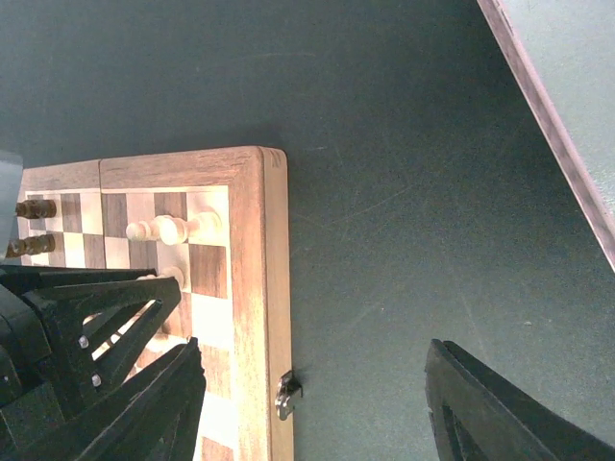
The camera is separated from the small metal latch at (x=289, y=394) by 21.3 cm.
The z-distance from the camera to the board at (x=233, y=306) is 21.1 cm.
